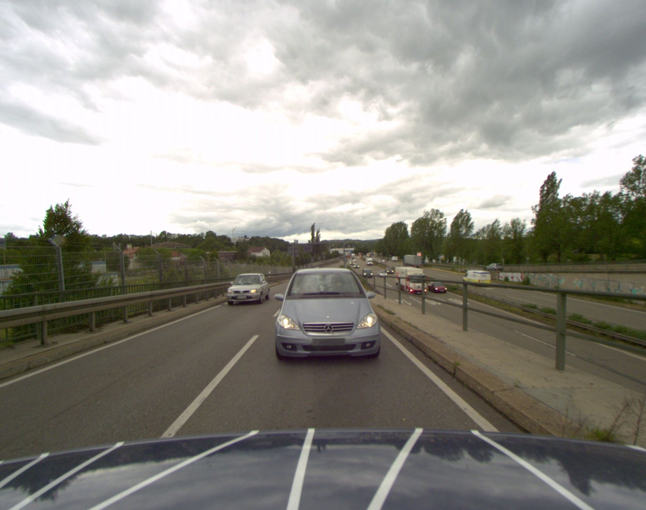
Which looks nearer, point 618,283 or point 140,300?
point 140,300

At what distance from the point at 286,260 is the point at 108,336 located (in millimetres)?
50842

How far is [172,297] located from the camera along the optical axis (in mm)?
11399

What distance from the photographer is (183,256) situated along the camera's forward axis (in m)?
15.1

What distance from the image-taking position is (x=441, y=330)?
24.2 ft

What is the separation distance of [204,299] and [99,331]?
8245 mm

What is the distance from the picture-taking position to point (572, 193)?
58363 mm

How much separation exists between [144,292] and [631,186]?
6393 cm

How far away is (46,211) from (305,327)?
10701 millimetres

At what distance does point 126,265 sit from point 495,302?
36.2m

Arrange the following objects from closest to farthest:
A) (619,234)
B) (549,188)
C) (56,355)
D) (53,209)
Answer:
(56,355), (53,209), (619,234), (549,188)

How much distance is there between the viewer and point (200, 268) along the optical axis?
16.7 meters

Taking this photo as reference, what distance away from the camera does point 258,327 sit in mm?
9111

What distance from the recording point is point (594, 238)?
52.6 m

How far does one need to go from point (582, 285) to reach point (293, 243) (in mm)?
49031

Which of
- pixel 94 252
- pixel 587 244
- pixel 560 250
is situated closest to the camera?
pixel 94 252

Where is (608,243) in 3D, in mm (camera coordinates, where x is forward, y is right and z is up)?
(47985, 41051, 1570)

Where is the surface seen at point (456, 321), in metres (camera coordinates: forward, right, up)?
(28.14, 11.47, -5.87)

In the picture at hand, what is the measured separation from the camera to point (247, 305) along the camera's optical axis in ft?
48.7

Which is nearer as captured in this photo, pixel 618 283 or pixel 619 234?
pixel 618 283

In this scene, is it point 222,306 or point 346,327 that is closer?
point 346,327

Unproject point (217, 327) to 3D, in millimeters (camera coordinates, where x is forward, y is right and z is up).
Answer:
(9288, -3183, -2176)

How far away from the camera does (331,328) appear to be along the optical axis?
496 cm
